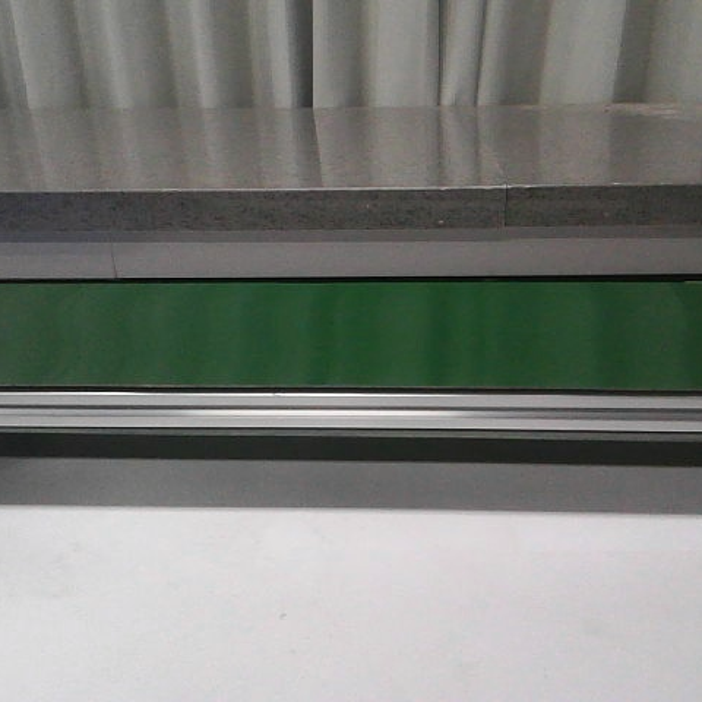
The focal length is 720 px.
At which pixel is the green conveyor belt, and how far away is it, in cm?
(572, 337), 40.5 cm
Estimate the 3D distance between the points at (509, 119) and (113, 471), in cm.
102.7
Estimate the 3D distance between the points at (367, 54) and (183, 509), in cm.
105.0
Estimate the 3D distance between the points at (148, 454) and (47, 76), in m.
1.08
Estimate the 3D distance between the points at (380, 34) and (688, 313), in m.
0.94
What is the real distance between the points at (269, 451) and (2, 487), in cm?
14.7
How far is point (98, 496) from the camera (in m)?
0.39
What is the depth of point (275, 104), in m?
1.24
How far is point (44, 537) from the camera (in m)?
0.36
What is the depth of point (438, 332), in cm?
41.6
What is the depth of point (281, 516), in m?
0.37
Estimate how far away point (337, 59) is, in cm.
121.3
